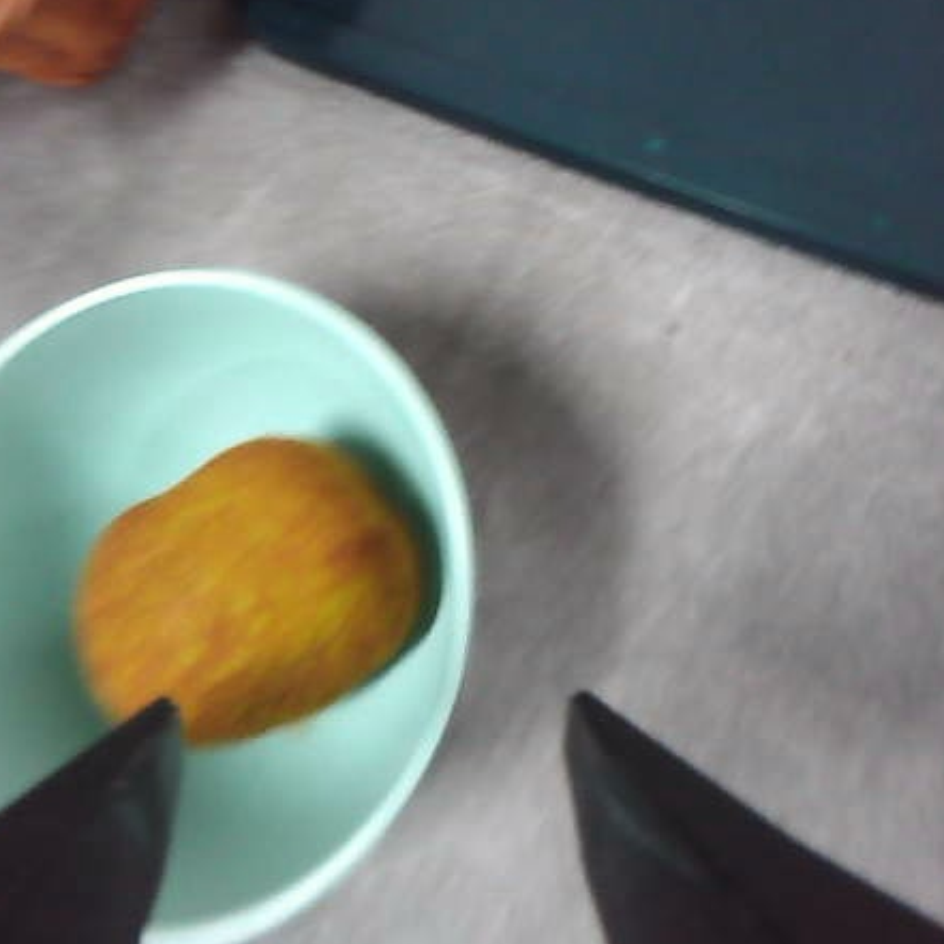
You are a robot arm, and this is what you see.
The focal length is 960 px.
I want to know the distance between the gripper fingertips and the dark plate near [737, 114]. 16.0 centimetres
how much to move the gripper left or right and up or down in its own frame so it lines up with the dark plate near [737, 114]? 7.8 centimetres to the right, 7.3 centimetres up
